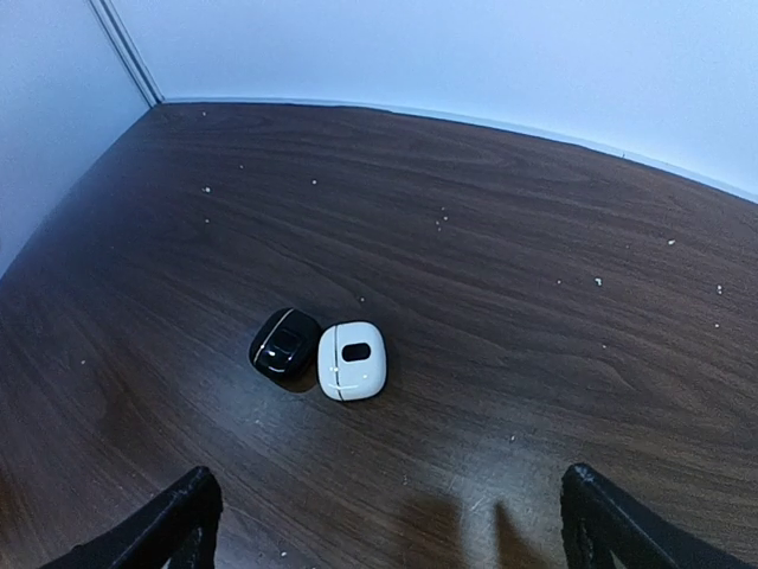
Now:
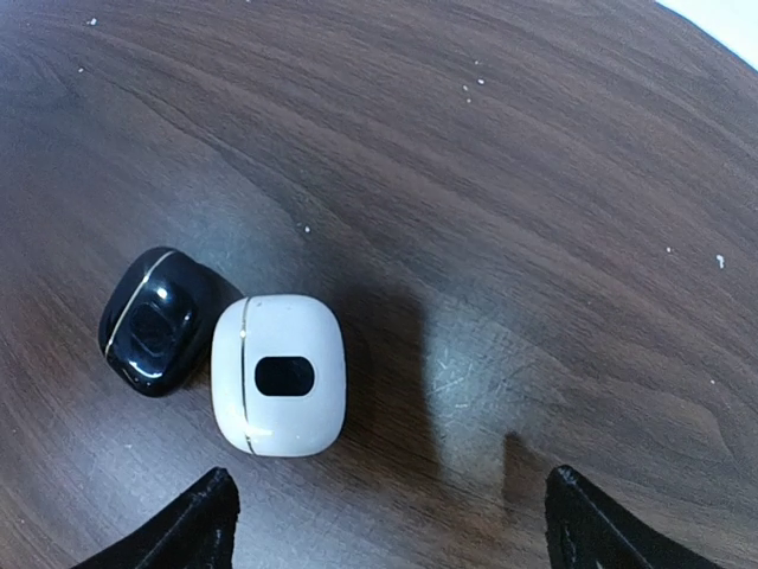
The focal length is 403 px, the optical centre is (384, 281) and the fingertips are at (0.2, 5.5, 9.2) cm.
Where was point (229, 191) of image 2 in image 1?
[318, 285]
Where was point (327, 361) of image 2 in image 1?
[377, 345]
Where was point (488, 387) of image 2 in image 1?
[460, 360]
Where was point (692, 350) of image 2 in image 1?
[583, 330]
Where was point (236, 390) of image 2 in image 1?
[332, 364]
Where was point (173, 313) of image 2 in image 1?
[297, 334]
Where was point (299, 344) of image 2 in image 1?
[363, 338]
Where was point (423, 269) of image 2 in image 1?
[422, 311]
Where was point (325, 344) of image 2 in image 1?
[375, 338]
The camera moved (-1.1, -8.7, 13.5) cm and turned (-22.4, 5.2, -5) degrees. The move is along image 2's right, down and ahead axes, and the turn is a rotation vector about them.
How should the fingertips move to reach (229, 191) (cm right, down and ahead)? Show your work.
In image 1: (318, 285)
Lens distortion: small
Corrected for the turn = (318, 285) rotated by (22.4, -5.2, 5) degrees = (280, 110)
Disparity in y = 110 − 191 = -81 px
Pixels from centre = 110 − 281 = -171 px
Depth = (focal length × move down − pixels from centre × move ahead) / disparity = (403 × (-8.7) − (-171) × 13.5) / (-81) = (-3506.1 − (-2308.5)) / (-81) = -1197.6 / (-81) = 14.8 cm
Right of the camera ≈ -6.1 cm
Down from the camera ≈ -3.6 cm
Offset = (right, down, depth) − fingertips = (-6.1, -3.6, 14.8) − (0.2, 5.5, 9.2) = (-6.3, -9.1, 5.6) cm
Between the fingers? no
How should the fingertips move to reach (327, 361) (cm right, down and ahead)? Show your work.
In image 1: (377, 345)
Lens distortion: small
Corrected for the turn = (377, 345) rotated by (22.4, -5.2, 5) degrees = (341, 183)
Disparity in y = 183 − 361 = -178 px
Pixels from centre = 183 − 281 = -98 px
Depth = (focal length × move down − pixels from centre × move ahead) / disparity = (403 × (-8.7) − (-98) × 13.5) / (-178) = (-3506.1 − (-1323)) / (-178) = -2183.1 / (-178) = 12.3 cm
Right of the camera = (x − centre x) × depth / focal length = (327 − 384) × 12.3 / 403 = -1.7 cm
Down from the camera = (y − centre y) × depth / focal length = (361 − 281) × 12.3 / 403 = 2.4 cm
Offset = (right, down, depth) − fingertips = (-1.7, 2.4, 12.3) − (0.2, 5.5, 9.2) = (-1.9, -3.1, 3.1) cm
Between the fingers? no
